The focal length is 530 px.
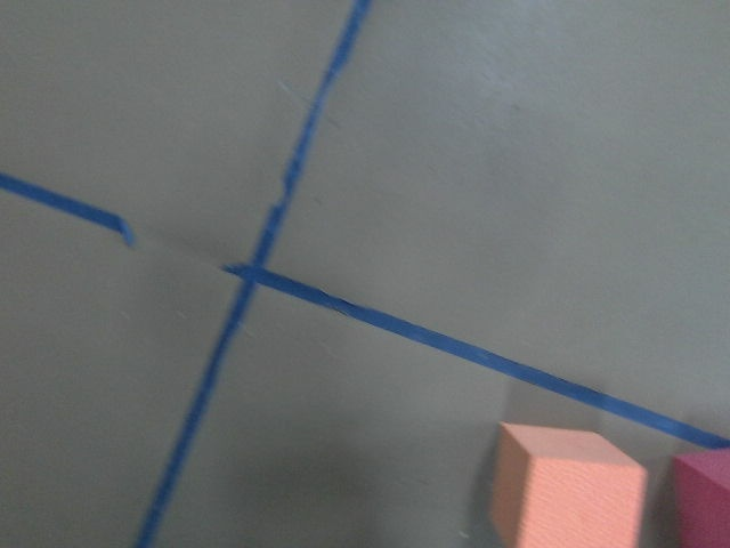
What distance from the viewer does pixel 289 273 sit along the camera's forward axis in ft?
1.073

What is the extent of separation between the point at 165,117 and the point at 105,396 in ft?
0.586

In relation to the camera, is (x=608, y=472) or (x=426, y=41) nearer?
(x=608, y=472)

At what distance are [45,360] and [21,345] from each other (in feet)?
0.058

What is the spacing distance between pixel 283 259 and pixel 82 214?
127 mm

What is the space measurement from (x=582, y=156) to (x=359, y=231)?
0.478 ft

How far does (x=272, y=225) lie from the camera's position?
0.327m

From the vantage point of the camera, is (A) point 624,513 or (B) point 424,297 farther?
(B) point 424,297

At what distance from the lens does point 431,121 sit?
0.326 metres

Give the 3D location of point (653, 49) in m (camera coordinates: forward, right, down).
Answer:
(0.325, 0.177, -0.138)

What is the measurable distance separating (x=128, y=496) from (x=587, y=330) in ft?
1.002

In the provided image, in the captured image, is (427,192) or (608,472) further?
(427,192)

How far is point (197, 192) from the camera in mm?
327

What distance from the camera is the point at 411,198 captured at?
327 mm

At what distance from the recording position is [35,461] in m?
0.331

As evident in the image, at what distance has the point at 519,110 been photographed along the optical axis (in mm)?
327

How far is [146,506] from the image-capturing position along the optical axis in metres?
0.332

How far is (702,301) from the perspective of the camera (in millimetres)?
331

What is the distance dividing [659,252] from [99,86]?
1.189ft

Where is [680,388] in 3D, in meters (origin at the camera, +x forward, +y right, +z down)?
(0.330, 0.197, 0.073)

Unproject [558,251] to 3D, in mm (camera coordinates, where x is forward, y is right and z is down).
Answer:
(329, 120, -13)
